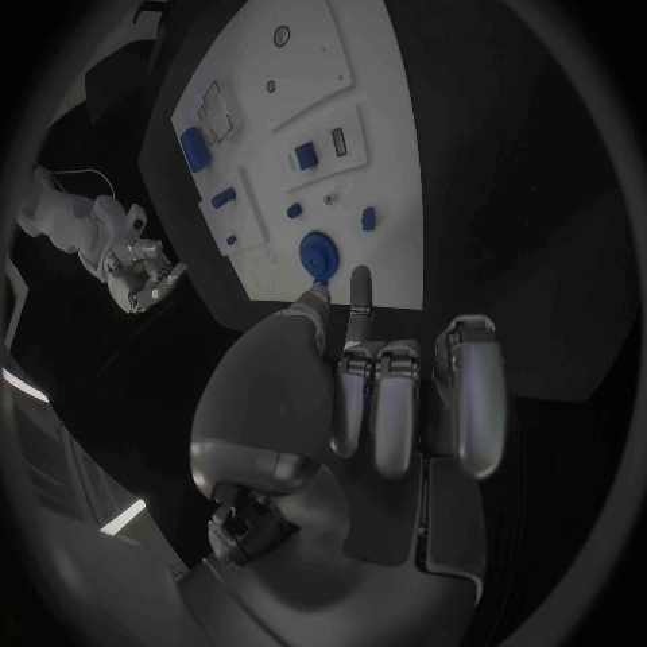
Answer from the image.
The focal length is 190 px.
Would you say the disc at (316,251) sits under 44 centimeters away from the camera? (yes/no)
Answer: Yes
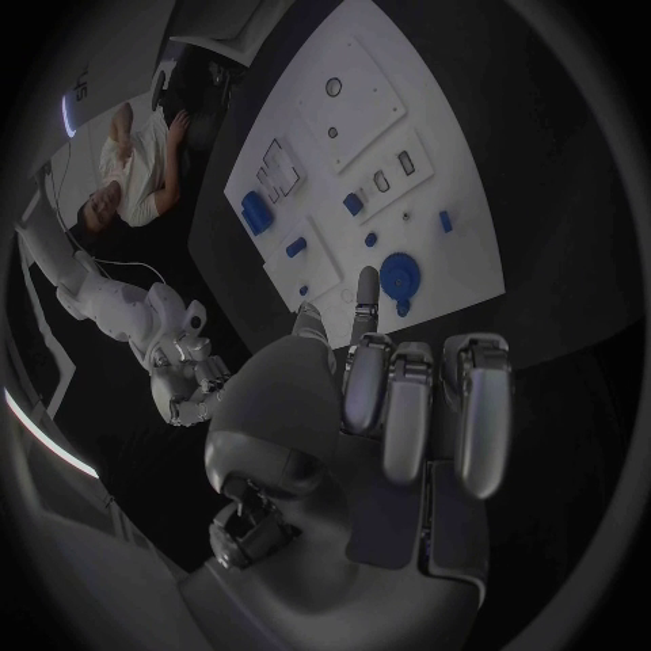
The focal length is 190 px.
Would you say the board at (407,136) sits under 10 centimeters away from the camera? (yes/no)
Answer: No
